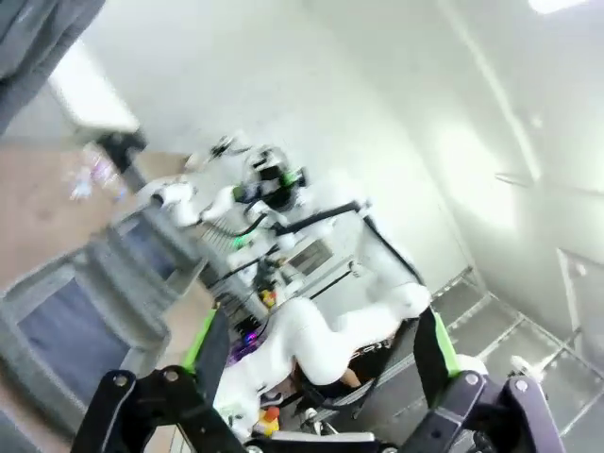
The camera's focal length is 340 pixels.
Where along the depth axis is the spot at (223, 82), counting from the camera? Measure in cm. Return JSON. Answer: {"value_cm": 265}
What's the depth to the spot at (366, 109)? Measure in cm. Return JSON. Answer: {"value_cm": 288}
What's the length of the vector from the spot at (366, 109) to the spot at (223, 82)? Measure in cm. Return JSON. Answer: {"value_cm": 127}
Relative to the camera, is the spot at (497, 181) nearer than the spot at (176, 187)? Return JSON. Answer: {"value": false}
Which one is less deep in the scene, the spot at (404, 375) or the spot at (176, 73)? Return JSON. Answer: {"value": "spot at (176, 73)"}
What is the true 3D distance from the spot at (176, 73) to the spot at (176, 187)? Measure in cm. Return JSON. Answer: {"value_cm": 166}
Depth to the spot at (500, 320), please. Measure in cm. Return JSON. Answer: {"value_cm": 293}
